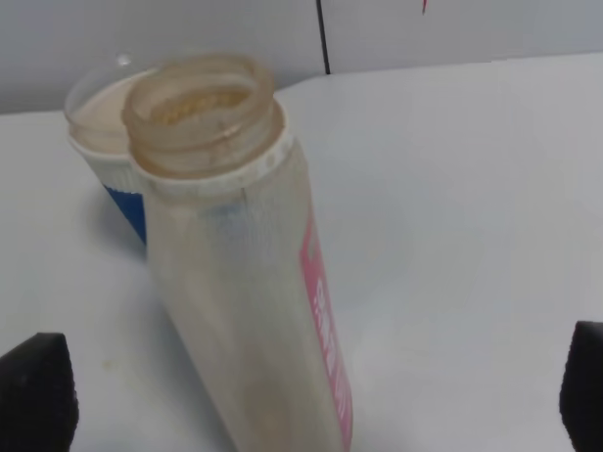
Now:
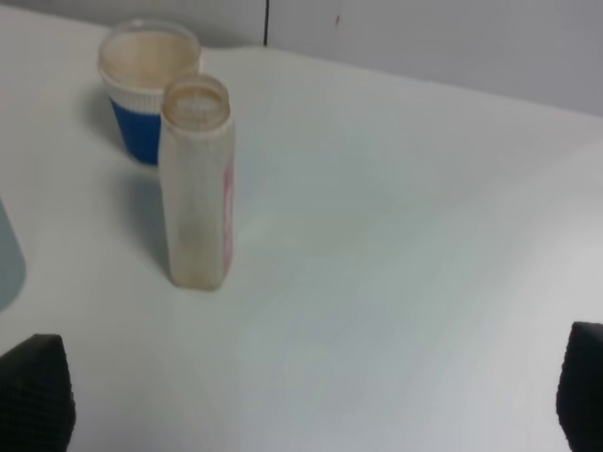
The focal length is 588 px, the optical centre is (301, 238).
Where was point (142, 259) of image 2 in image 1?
[196, 446]
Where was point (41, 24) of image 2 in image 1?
[38, 127]
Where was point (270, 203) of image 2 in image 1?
[393, 289]
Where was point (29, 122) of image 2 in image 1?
[18, 253]
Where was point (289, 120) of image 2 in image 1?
[386, 158]
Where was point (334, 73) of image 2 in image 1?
[431, 82]
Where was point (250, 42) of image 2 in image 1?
[307, 76]
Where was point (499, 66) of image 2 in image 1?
out of view
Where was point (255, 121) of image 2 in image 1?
[335, 172]
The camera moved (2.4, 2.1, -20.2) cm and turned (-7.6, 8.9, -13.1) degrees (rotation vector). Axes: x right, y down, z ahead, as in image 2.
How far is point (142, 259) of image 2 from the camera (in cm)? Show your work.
Same point in image 1: (196, 446)
Lens distortion: small
Without the rotation = (196, 446) rotated by (7.6, -8.9, 13.1) degrees = (67, 330)
Disparity in x = 67 - 142 = -75 px
Pixels from centre = 67 - 301 = -234 px
Depth = (focal length × move right - pixels from centre × move ahead) / disparity = (588 × 2.4 - (-234) × (-20.2)) / (-75) = (1411.2 - 4726.8) / (-75) = -3315.6 / (-75) = 44.2 cm
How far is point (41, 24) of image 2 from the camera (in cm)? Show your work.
Same point in image 1: (38, 127)
Lens distortion: small
Without the rotation = (38, 127) rotated by (7.6, -8.9, 13.1) degrees = (-48, -46)
Disparity in x = -48 - 41 = -89 px
Pixels from centre = -48 - 301 = -349 px
Depth = (focal length × move right - pixels from centre × move ahead) / disparity = (588 × 2.4 - (-349) × (-20.2)) / (-89) = (1411.2 - 7049.8) / (-89) = -5638.6 / (-89) = 63.4 cm
